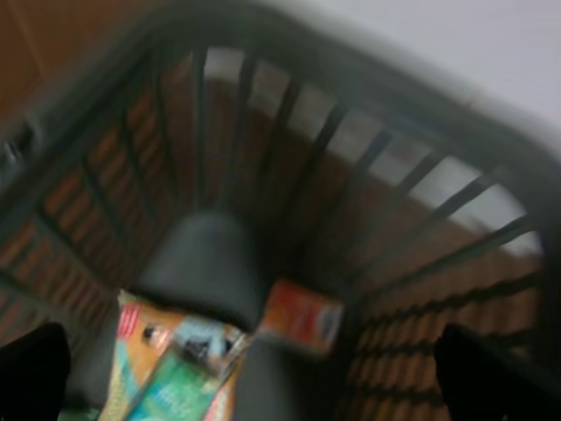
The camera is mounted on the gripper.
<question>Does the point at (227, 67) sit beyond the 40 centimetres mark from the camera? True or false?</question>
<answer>false</answer>
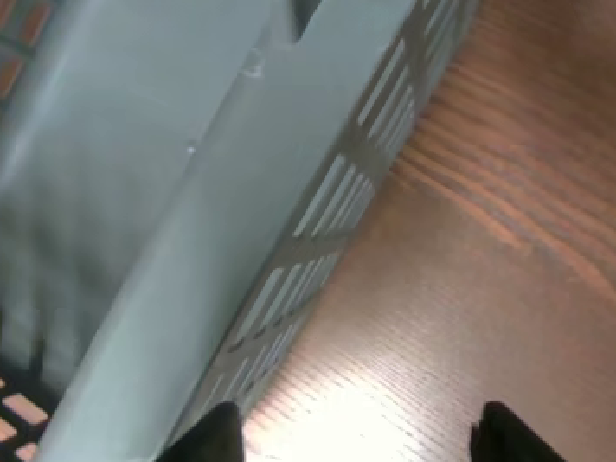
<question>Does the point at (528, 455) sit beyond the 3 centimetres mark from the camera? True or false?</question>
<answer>true</answer>
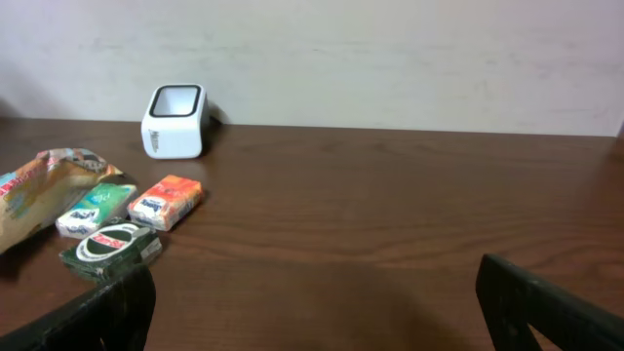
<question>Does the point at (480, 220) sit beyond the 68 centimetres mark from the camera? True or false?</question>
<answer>false</answer>
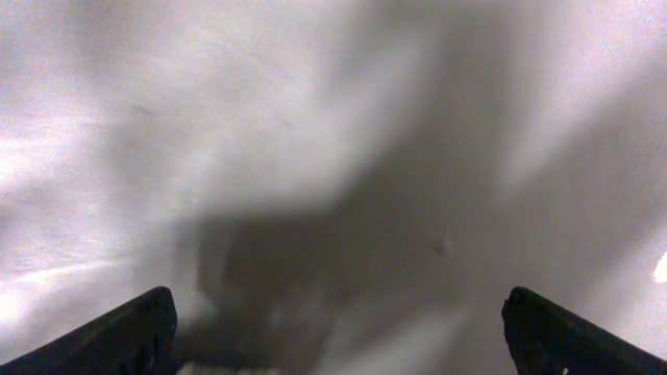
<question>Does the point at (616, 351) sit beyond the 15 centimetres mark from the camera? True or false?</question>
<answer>false</answer>
